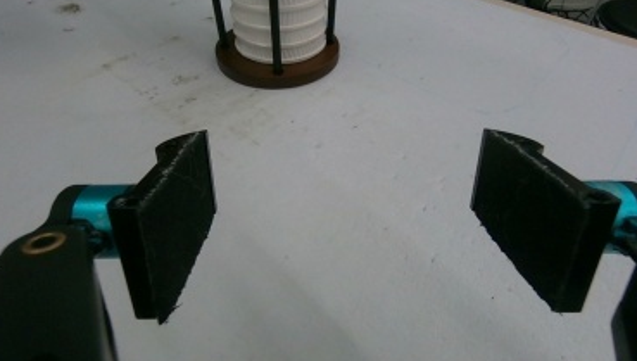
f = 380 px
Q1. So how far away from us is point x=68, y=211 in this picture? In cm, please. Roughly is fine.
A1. 8cm

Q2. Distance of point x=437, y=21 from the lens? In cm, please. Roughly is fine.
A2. 38cm

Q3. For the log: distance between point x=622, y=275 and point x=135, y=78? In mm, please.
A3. 348mm

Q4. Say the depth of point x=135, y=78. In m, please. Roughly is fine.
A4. 0.30m

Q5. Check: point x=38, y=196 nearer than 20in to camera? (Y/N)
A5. Y

